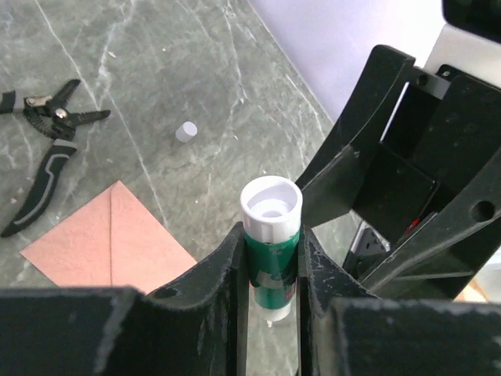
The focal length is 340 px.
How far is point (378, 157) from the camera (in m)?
0.194
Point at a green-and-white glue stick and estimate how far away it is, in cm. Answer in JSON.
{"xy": [272, 200], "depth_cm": 10.9}
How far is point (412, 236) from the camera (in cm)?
14.2
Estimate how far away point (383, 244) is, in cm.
67.0
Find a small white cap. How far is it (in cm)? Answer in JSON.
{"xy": [187, 131], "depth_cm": 42.2}
